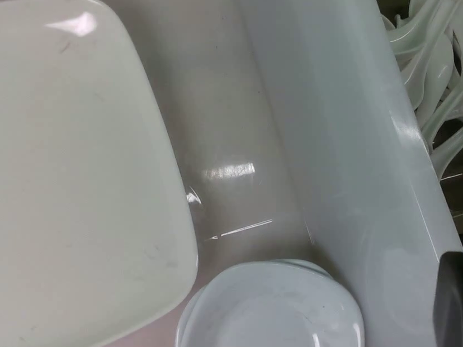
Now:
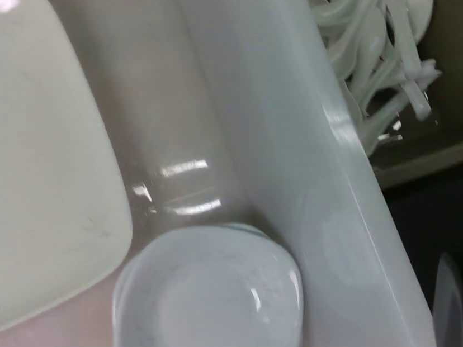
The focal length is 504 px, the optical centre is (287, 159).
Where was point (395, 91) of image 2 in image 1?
[461, 123]
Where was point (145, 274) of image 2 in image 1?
[209, 308]
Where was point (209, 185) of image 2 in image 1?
[270, 214]
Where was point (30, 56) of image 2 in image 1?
[101, 81]
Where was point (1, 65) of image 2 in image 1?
[73, 88]
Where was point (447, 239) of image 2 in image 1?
out of view
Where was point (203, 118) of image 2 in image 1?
[266, 145]
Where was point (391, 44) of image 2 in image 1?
[458, 73]
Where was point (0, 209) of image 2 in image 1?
[68, 235]
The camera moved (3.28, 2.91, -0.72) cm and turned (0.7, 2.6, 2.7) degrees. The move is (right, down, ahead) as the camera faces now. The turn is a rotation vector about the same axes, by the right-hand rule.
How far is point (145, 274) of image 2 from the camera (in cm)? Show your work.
Same point in image 1: (209, 308)
Lens distortion: small
Without the rotation = (209, 308) rotated by (-0.7, -2.6, -2.7) degrees = (192, 320)
Disparity in x = 192 - 145 = 47 px
Pixels from centre = 192 - 287 = -95 px
Depth = (focal length · move right - pixels from centre · move ahead) / disparity = (504 · 3.28 - (-95) · (-0.72)) / 47 = (1653.12 - 68.4) / 47 = 1584.72 / 47 = 33.7 cm
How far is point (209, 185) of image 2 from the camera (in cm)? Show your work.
Same point in image 1: (270, 214)
Lens distortion: small
Without the rotation = (270, 214) rotated by (-0.7, -2.6, -2.7) degrees = (250, 222)
Disparity in x = 250 - 209 = 41 px
Pixels from centre = 250 - 287 = -37 px
Depth = (focal length · move right - pixels from centre · move ahead) / disparity = (504 · 3.28 - (-37) · (-0.72)) / 41 = (1653.12 - 26.64) / 41 = 1626.48 / 41 = 39.7 cm
